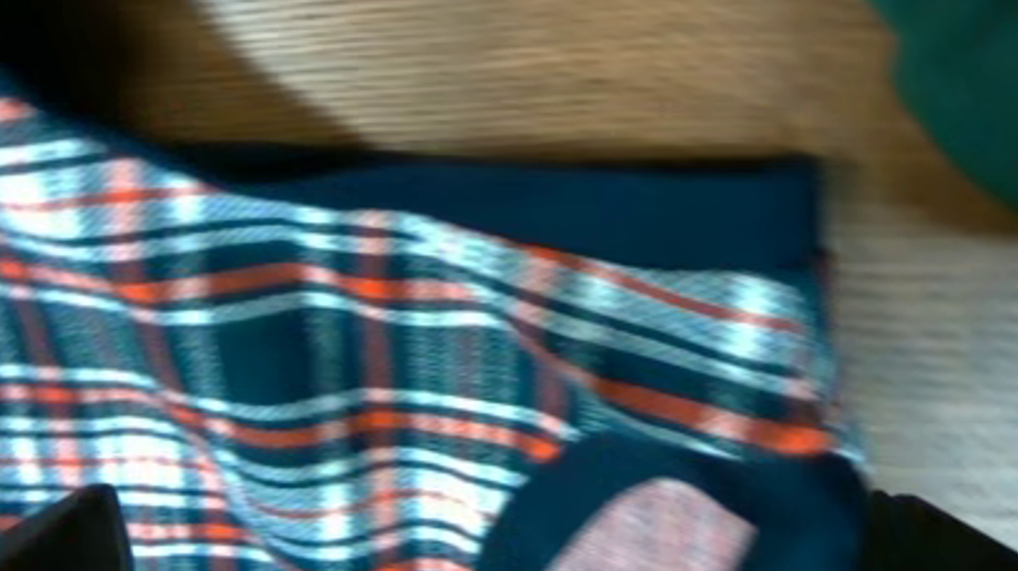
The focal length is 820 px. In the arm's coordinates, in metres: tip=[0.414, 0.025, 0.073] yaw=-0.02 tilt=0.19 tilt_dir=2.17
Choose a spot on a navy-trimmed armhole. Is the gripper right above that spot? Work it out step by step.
Navy-trimmed armhole: at (796, 497)
Where the gripper would land: (549, 332)
Error right in the image ~ 0.052 m
Error up in the image ~ -0.041 m
Image right, in the arm's axes = (cos(yaw), sin(yaw)) = (cos(-0.02), sin(-0.02)) = (1.000, -0.020)
Image up, in the arm's axes = (-sin(yaw), cos(yaw)) = (0.020, 1.000)
Move = error right * image right + error up * image up = 0.052 * (1.000, -0.020) + (-0.041) * (0.020, 1.000) = (0.051, -0.042) m
New position = tip + move = (0.414, 0.025) + (0.051, -0.042) = (0.465, -0.017) m
Distance to move = sqrt(0.051**2 + (-0.042)**2) = 0.066 m
Lined up (within 0.02 m)? 0.066 >= 0.02, so no
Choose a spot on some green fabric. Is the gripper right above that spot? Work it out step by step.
Green fabric: at (1016, 78)
Where the gripper would land: (549, 332)
Error right in the image ~ 0.080 m
Error up in the image ~ 0.048 m
Image right, in the arm's axes = (cos(yaw), sin(yaw)) = (cos(-0.02), sin(-0.02)) = (1.000, -0.020)
Image up, in the arm's axes = (-sin(yaw), cos(yaw)) = (0.020, 1.000)
Move = error right * image right + error up * image up = 0.080 * (1.000, -0.020) + 0.048 * (0.020, 1.000) = (0.081, 0.046) m
New position = tip + move = (0.414, 0.025) + (0.081, 0.046) = (0.495, 0.071) m
Distance to move = sqrt(0.081**2 + 0.046**2) = 0.093 m
Lined up (within 0.02 m)? 0.093 >= 0.02, so no
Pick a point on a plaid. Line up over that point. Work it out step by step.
Plaid: at (31, 319)
Where the gripper would land: (549, 332)
Error right in the image ~ -0.122 m
Error up in the image ~ -0.010 m
Image right, in the arm's axes = (cos(yaw), sin(yaw)) = (cos(-0.02), sin(-0.02)) = (1.000, -0.020)
Image up, in the arm's axes = (-sin(yaw), cos(yaw)) = (0.020, 1.000)
Move = error right * image right + error up * image up = -0.122 * (1.000, -0.020) + (-0.010) * (0.020, 1.000) = (-0.122, -0.008) m
New position = tip + move = (0.414, 0.025) + (-0.122, -0.008) = (0.292, 0.017) m
Distance to move = sqrt((-0.122)**2 + (-0.008)**2) = 0.122 m
Lined up to begin with (within 0.02 m)? 0.122 >= 0.02, so no
